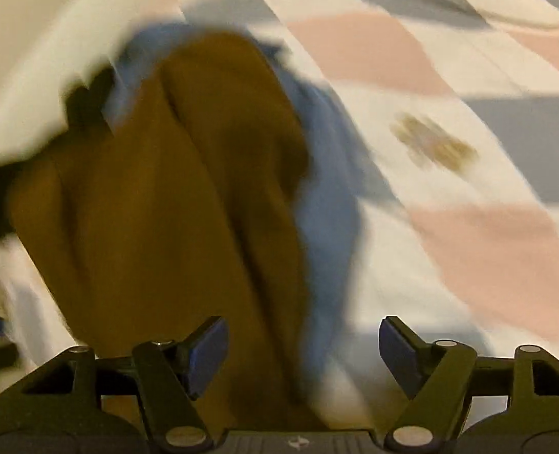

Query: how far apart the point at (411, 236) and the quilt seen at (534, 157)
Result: 5.6 inches.
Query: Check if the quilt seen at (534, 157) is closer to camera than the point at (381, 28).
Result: Yes.
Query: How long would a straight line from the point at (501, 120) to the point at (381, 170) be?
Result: 5.2 inches.
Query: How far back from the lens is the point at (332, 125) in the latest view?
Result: 12.1 inches.
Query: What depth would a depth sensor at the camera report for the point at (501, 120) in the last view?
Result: 12.4 inches.
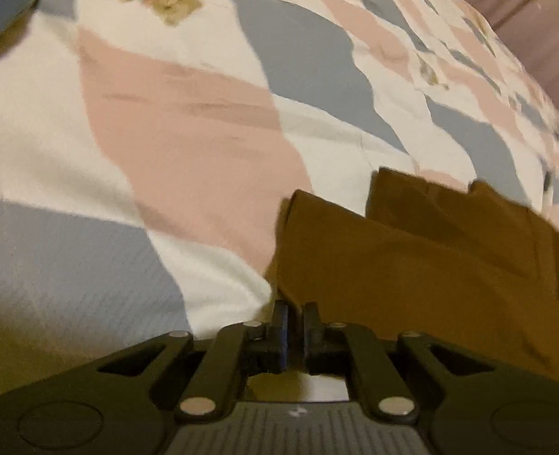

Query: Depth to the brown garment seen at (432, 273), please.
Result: 7.8 inches.
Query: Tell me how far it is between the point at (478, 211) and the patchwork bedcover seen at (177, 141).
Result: 10.2 inches.
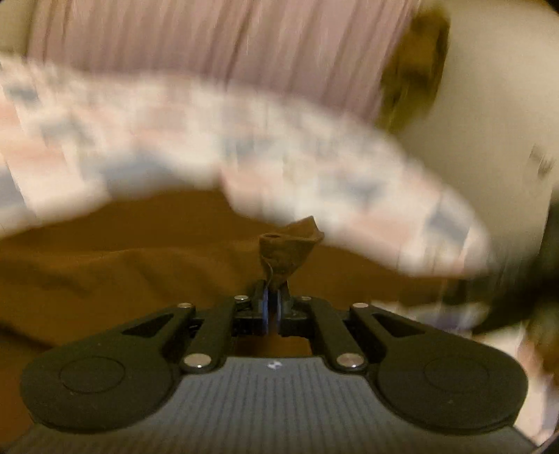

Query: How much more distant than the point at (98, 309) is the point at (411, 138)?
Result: 65.9 inches.
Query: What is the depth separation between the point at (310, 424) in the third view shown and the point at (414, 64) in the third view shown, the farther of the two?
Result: 49.1 inches.
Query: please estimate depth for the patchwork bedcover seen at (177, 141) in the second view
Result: 6.4 inches.
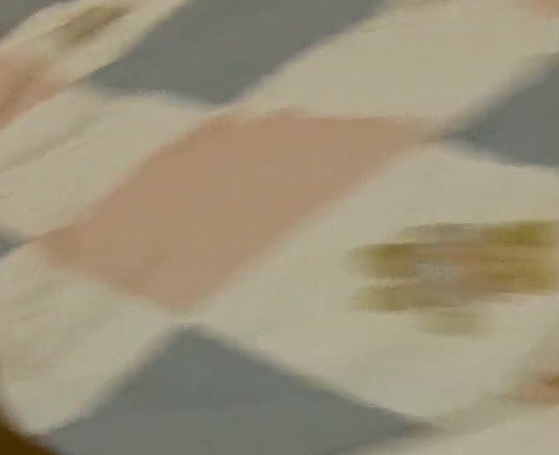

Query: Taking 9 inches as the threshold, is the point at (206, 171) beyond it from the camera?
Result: Yes.
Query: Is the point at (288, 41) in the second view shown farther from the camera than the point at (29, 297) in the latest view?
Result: No.
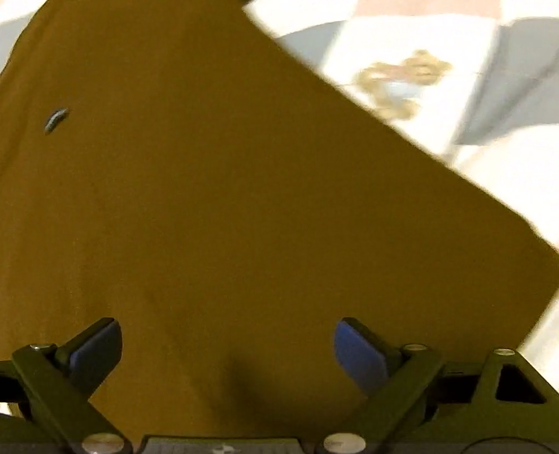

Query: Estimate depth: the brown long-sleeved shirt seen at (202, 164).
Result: 11.3 inches.
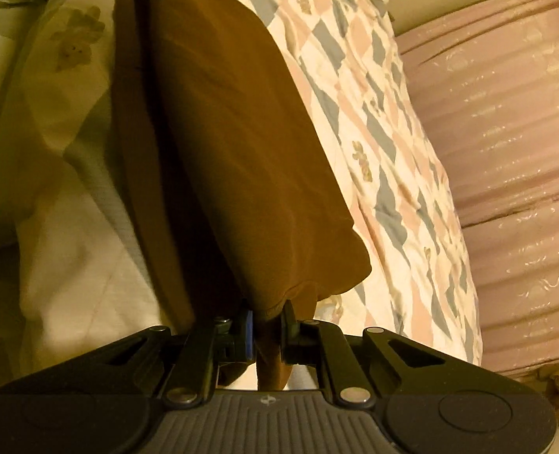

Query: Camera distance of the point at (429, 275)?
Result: 24.9 inches.
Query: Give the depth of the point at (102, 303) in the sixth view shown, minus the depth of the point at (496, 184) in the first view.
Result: -7.0 inches.
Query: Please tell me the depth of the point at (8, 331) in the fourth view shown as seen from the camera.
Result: 12.7 inches.
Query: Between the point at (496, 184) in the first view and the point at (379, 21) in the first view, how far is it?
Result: 9.5 inches.
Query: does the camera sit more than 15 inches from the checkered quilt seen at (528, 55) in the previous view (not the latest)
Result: No.
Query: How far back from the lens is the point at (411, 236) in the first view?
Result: 12.8 inches.
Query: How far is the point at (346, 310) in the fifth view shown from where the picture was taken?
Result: 9.2 inches.
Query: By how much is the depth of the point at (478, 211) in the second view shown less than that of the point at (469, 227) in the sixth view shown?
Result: 51.2 inches.
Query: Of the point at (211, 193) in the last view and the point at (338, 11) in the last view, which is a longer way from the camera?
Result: The point at (338, 11) in the last view.
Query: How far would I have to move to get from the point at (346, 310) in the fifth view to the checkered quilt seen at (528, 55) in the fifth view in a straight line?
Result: 9.9 inches.
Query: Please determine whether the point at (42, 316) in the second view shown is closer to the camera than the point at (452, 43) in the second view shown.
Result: Yes.
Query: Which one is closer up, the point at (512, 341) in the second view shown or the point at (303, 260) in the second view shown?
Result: The point at (303, 260) in the second view shown.
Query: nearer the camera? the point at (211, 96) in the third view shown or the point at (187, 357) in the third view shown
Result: The point at (187, 357) in the third view shown.
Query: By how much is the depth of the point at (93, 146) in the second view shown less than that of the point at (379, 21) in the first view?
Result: 10.3 inches.
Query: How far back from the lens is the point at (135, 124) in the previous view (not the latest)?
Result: 12.4 inches.
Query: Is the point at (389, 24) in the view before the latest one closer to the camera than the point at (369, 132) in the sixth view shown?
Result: Yes.
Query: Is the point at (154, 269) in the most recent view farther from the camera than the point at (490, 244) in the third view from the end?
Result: No.
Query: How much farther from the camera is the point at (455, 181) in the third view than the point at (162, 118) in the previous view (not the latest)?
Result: 46.5 inches.
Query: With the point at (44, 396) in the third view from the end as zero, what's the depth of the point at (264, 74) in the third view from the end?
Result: 2.2 inches.
